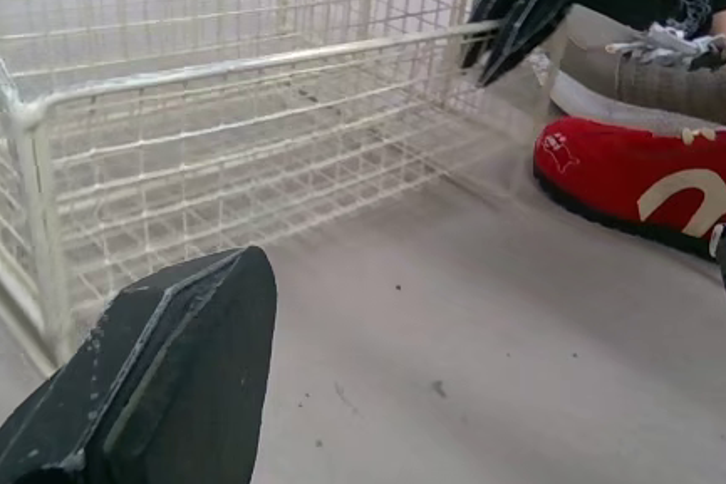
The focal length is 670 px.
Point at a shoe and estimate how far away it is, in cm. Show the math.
Pixel: (666, 190)
Edges: (676, 246), (687, 131)
Size in pixels = √((687 − 676)² + (246 − 131)²) = 116 px
Real size ≈ 6.2 cm
Distance from the camera = focal length × real size / size in pixels = 670 × 6.2 / 116 = 35.8 cm
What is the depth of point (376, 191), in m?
0.343
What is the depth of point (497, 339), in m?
0.265
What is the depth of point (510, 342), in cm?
26.5
